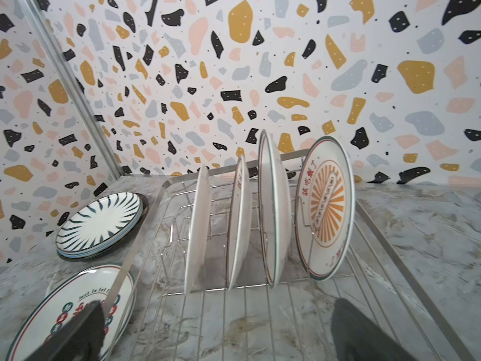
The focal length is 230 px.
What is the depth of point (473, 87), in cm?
36.4
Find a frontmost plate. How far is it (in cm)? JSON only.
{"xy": [325, 188], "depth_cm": 33.0}
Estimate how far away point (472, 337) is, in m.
0.245
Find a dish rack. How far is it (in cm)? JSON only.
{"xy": [250, 335], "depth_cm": 30.4}
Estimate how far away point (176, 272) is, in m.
0.422
